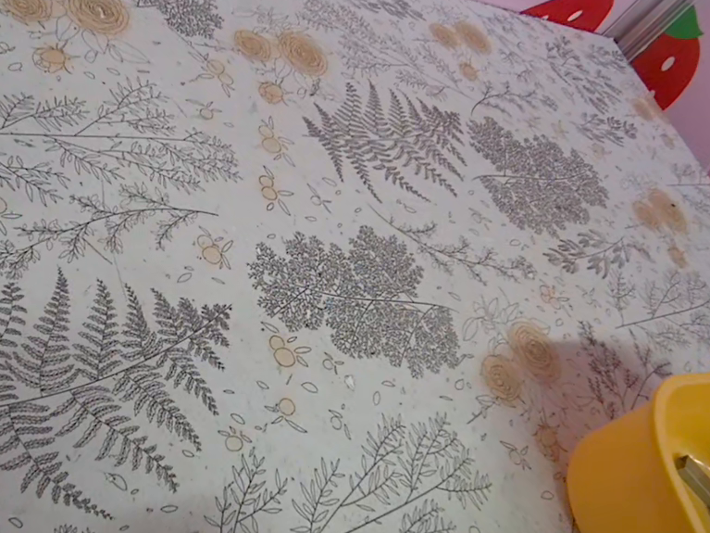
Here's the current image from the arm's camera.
The distance from the camera to the point at x=92, y=123 is 0.306 m.
When the yellow tray near x=627, y=528 and the point at x=255, y=106 are compared by camera distance, the farther is the point at x=255, y=106.
Between the point at x=339, y=499 and the point at x=195, y=82, the one that comes first in depth is the point at x=339, y=499.
The actual distance between the point at x=178, y=232 and the yellow tray near x=627, y=528 is close to 0.252 m.
Given the point at x=560, y=162 and the point at x=178, y=232, the farther one from the lens is the point at x=560, y=162.
